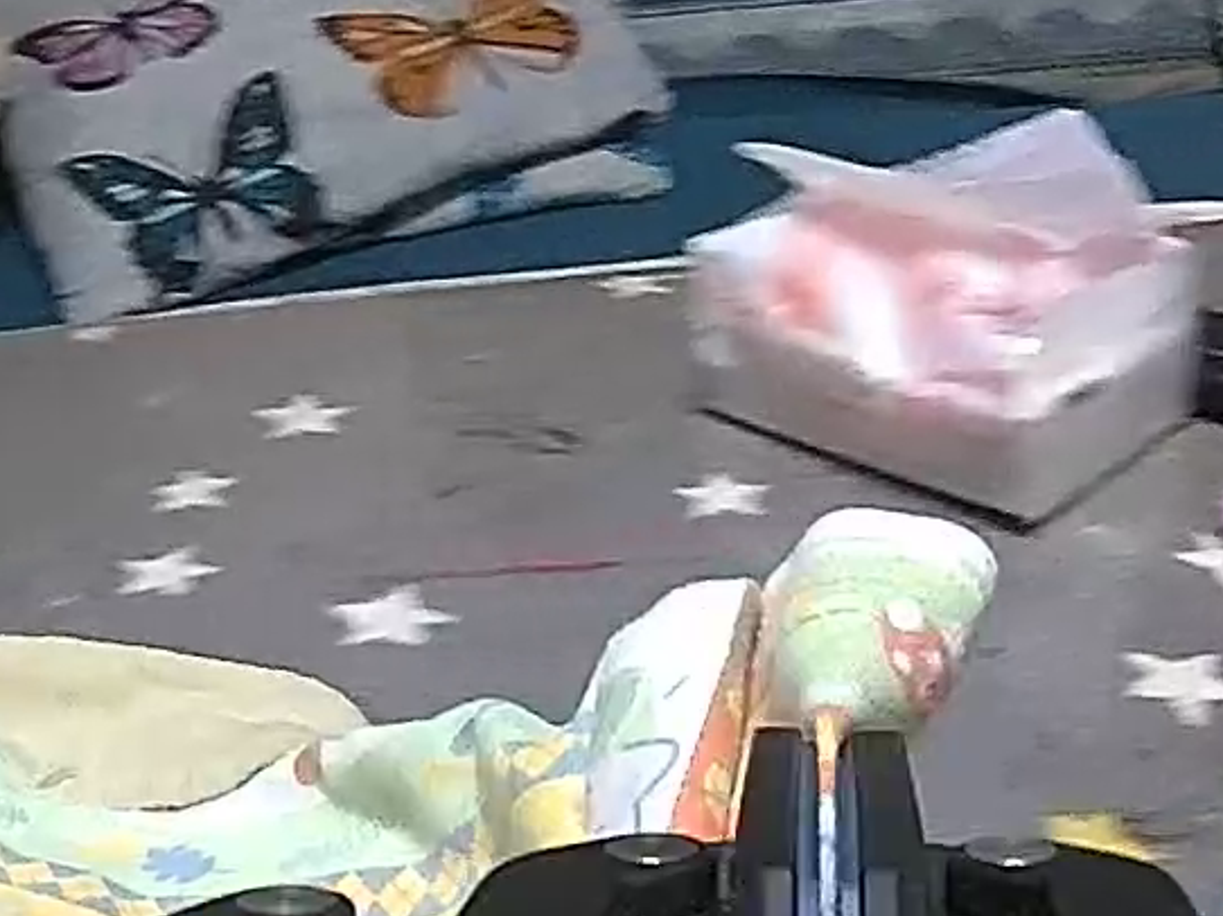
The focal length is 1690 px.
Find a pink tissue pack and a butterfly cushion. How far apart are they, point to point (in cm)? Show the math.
Pink tissue pack: pixel (973, 326), depth: about 43.3 cm
Butterfly cushion: pixel (346, 21), depth: about 150.8 cm
Offset in the image plane: about 56.9 cm
Depth offset = 150.8 - 43.3 = 107.5 cm
Total distance = sqrt(offset in the image plane^2 + depth offset^2) = sqrt(56.9^2 + 107.5^2) = 121.6 cm
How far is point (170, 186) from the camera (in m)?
1.433
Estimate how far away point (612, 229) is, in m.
1.528
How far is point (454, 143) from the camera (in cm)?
149.6
